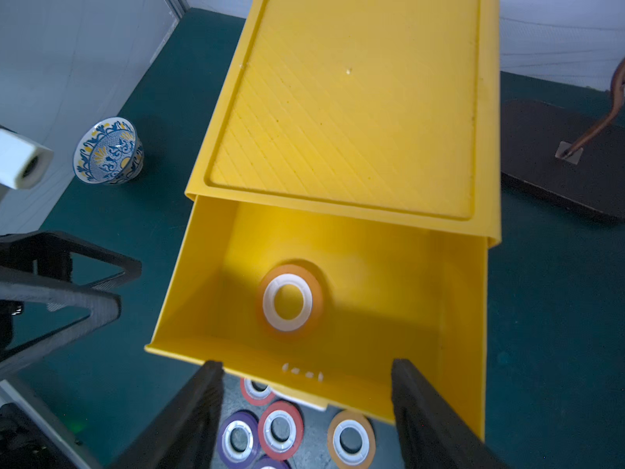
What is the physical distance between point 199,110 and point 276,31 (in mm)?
349

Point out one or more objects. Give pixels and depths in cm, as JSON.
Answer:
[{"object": "black metal stand", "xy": [575, 162], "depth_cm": 35.0}]

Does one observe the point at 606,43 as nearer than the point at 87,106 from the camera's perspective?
Yes

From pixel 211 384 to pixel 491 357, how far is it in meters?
0.345

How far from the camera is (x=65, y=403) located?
360 mm

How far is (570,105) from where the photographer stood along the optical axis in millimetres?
398

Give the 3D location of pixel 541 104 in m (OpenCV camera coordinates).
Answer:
(0.321, -0.170, 0.383)

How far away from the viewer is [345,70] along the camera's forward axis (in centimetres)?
19.5

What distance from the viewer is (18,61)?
1.289 feet

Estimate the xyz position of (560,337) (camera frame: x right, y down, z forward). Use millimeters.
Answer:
(281, 109, 316)

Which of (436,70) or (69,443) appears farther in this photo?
(69,443)

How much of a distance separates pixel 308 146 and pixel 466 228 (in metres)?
0.105

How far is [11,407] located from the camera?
0.356 metres

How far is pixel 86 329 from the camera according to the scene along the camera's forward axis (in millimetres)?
155

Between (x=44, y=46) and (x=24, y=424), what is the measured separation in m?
0.546

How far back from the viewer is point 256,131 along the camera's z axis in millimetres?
185

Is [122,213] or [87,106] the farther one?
[87,106]

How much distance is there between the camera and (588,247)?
0.339m
